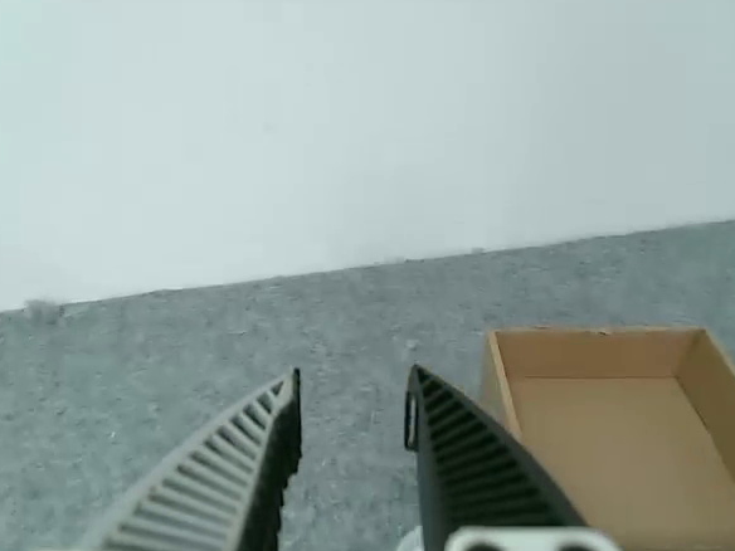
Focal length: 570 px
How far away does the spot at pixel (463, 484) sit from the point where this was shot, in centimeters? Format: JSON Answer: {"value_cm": 8.9}
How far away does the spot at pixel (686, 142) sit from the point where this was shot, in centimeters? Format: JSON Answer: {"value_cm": 53.6}
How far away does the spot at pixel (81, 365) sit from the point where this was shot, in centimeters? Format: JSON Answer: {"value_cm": 41.7}
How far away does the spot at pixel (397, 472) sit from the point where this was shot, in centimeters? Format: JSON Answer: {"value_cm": 35.1}
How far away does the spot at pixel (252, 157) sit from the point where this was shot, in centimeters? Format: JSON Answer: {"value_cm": 46.0}
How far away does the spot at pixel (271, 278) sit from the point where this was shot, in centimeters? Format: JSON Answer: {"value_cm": 49.6}
